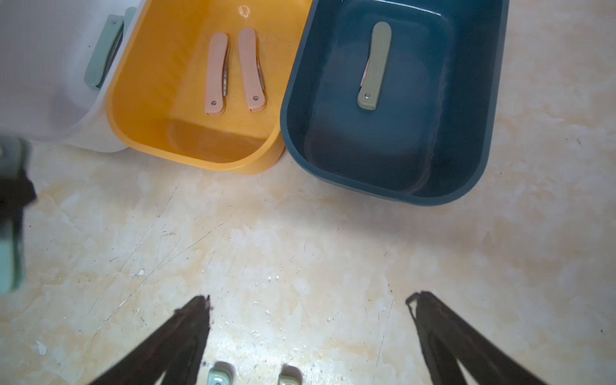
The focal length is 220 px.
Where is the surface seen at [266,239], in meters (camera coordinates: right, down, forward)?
(-0.044, 0.048, 0.230)

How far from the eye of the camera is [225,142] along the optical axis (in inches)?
9.84

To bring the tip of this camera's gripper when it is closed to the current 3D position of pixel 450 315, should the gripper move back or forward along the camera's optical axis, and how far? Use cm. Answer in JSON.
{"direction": "back", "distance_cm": 1.7}

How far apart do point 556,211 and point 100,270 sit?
0.48 m

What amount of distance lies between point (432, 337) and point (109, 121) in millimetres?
271

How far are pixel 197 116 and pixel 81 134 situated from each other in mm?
102

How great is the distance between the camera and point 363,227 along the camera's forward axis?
226mm

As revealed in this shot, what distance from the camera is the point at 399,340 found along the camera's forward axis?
0.20 meters

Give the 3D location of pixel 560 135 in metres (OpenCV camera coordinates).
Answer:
(0.270, -0.054, 0.229)

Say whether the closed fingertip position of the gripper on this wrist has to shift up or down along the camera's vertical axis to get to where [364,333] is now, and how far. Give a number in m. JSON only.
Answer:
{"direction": "down", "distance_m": 0.078}

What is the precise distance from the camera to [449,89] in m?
0.24

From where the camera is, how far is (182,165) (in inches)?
9.90

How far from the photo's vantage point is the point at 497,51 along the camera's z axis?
183 millimetres

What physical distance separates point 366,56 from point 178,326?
291 millimetres

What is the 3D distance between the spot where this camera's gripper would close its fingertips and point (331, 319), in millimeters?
136

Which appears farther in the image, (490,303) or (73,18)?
(73,18)

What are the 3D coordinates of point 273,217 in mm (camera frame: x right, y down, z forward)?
(-37, 27, 234)

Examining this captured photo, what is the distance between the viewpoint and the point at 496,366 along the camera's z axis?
0.193 ft

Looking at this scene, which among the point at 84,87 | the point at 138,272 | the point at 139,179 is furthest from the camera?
the point at 84,87

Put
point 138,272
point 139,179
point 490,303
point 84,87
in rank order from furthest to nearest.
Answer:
point 84,87
point 139,179
point 138,272
point 490,303

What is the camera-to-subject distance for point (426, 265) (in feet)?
0.71

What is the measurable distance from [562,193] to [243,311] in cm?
34.2

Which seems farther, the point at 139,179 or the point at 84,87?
the point at 84,87

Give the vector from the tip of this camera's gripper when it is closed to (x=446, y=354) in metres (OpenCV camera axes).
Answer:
(0.051, 0.006, -0.015)

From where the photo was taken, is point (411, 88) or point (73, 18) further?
point (73, 18)

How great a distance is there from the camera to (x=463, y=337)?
2.71 inches

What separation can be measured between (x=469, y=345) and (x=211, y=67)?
0.32 meters
